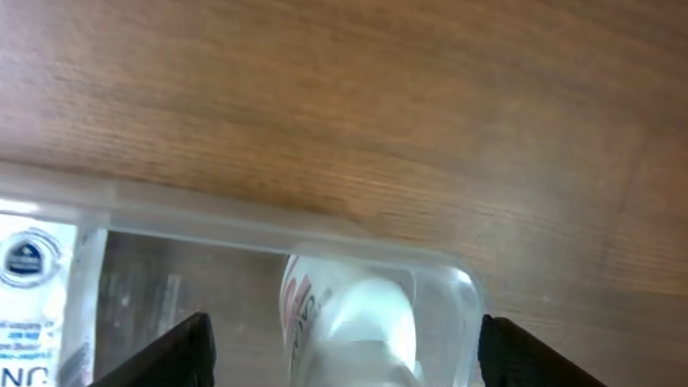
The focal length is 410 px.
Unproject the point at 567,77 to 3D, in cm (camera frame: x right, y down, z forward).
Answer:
(12.4, -6.4, 21.7)

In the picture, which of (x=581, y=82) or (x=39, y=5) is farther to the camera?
(x=581, y=82)

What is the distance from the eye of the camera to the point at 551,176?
223mm

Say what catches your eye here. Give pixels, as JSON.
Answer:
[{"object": "bottle", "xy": [350, 335]}]

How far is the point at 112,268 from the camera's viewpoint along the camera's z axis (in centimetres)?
18.6

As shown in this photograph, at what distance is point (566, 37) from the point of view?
21.3 centimetres

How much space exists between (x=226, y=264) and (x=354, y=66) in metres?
0.113

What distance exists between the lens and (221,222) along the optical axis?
0.632 feet

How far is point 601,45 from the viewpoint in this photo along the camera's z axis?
0.218m

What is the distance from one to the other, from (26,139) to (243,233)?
3.85 inches

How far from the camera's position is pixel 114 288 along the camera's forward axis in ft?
0.615

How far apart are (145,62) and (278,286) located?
119 millimetres

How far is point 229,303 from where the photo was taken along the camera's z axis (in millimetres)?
199

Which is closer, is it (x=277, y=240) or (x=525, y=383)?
(x=525, y=383)

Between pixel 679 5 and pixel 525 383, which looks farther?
pixel 679 5

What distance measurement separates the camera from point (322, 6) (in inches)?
7.38

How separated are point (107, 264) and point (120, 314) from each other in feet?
0.080

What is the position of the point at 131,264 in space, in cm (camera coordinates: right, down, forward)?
(-9.7, 3.2, 18.7)
